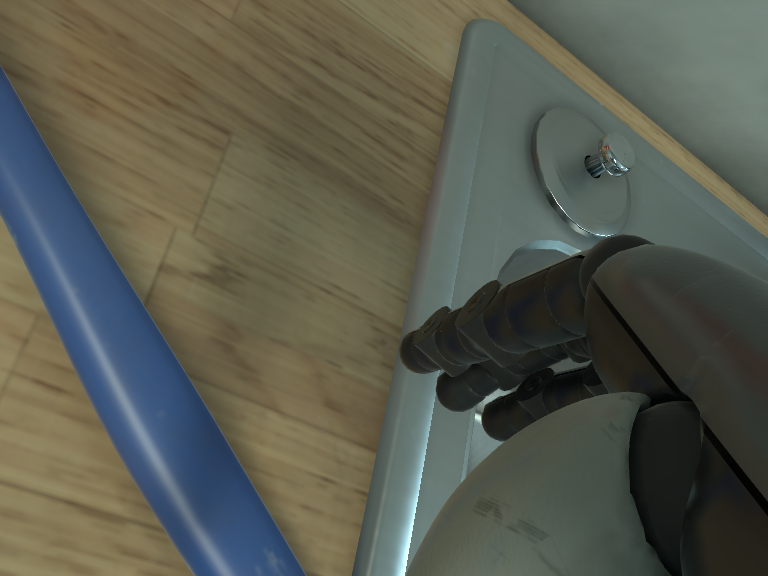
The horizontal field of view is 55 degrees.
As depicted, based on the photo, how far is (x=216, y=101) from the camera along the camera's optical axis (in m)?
0.245

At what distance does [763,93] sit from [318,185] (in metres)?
0.266

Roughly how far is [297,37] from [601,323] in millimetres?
213

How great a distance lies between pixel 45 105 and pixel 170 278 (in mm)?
60

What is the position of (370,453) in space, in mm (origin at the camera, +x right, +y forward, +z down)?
(-4, 240, 54)

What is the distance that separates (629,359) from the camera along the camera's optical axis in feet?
0.290

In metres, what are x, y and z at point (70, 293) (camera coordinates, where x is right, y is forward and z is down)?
(-0.073, 0.171, 0.001)

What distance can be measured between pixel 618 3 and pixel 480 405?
0.261 meters

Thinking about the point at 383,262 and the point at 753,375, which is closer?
the point at 753,375

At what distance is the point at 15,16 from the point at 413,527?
197mm

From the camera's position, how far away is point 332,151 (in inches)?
10.59

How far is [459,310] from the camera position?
0.524 ft

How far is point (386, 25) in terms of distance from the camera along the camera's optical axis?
1.008ft

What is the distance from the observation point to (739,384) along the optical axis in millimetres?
71

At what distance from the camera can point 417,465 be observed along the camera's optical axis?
24.6 cm

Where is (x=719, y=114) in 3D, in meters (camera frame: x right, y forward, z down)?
(0.186, 0.405, -0.096)

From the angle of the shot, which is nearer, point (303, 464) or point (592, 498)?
point (592, 498)

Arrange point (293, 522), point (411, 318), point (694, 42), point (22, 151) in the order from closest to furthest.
point (22, 151), point (293, 522), point (411, 318), point (694, 42)

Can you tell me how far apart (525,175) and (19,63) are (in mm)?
207

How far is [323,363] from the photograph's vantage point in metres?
0.240

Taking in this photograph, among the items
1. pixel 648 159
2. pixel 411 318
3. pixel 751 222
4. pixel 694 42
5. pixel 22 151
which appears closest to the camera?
pixel 22 151

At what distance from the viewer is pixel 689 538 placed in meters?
0.066
